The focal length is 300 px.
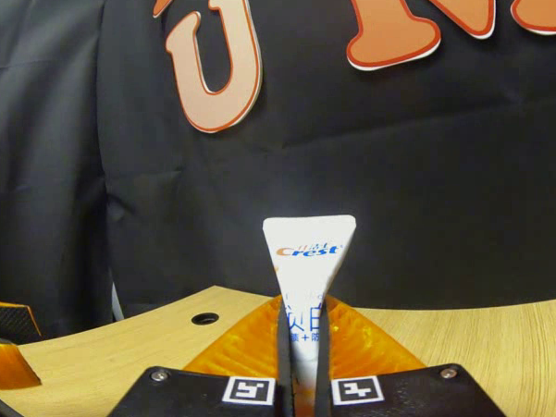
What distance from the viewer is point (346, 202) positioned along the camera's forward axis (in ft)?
1.312

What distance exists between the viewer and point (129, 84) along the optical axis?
0.650 metres

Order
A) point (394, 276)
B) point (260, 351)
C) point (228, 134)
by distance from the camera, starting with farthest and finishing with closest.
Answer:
point (228, 134) > point (394, 276) > point (260, 351)

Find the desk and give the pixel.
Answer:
[519,349]

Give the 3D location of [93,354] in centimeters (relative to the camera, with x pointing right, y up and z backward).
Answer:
(-30.0, -27.9, -35.4)

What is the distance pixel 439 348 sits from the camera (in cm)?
28.9

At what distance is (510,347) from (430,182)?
258 millimetres

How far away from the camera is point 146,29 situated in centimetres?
60.4

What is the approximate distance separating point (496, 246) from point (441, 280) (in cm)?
9.4

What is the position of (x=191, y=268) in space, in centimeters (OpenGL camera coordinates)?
(-21.2, -17.1, -69.7)

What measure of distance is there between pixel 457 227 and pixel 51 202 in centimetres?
85.5

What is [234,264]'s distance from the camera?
0.617 m

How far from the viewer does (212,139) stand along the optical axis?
541mm

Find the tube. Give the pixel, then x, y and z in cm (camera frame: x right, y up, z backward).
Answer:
[308,261], at (1.6, -3.2, -15.4)

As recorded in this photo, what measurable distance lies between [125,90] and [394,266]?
77.1cm

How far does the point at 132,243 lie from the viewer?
0.730 metres

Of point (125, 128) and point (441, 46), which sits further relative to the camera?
point (125, 128)

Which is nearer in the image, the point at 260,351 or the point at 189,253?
the point at 260,351

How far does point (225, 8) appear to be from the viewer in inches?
16.27
